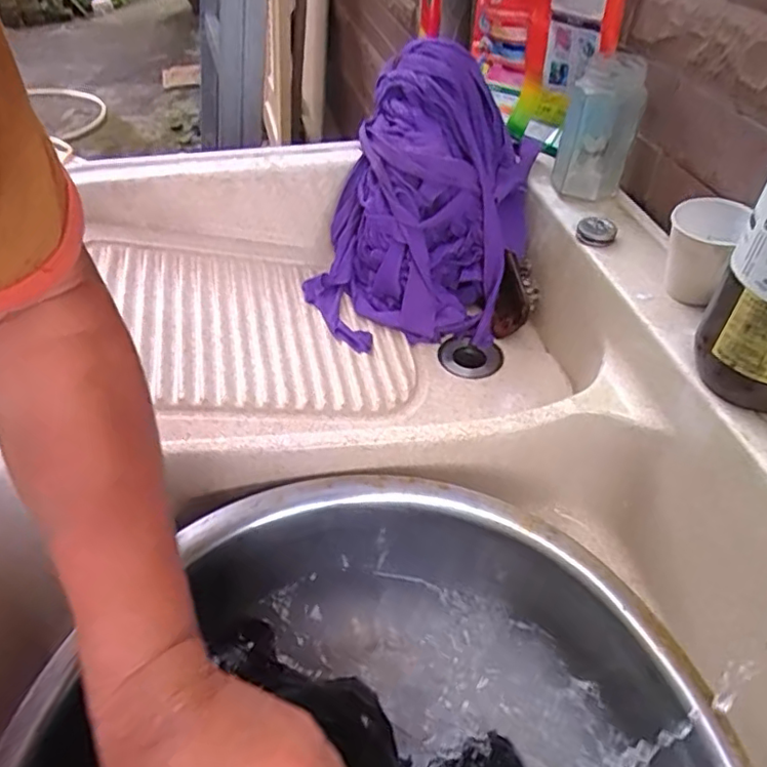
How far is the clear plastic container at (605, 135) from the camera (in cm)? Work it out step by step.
Edges: (623, 52), (580, 200)
True span: about 14.3 cm
Span in the image = sqrt((623 - 580)^2 + (200 - 52)^2) = 154 px
Focal length: about 610 px
Depth = focal length * true span / span in the image = 610 * 14.3 / 154 = 56.6 cm
